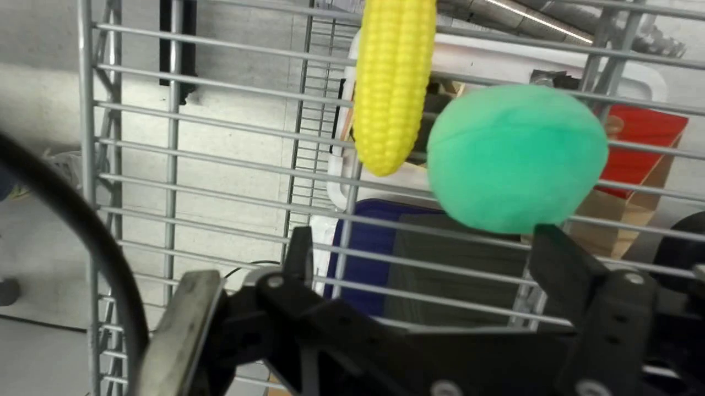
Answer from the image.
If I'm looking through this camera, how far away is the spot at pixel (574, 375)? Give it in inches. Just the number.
2.8
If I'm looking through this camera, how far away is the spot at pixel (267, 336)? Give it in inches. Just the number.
4.6
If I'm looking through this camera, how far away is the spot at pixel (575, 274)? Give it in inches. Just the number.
5.1
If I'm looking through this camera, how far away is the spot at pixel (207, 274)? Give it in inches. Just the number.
4.3
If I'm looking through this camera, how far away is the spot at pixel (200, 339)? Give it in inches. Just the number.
3.4
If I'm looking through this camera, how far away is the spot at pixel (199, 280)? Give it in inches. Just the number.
4.2
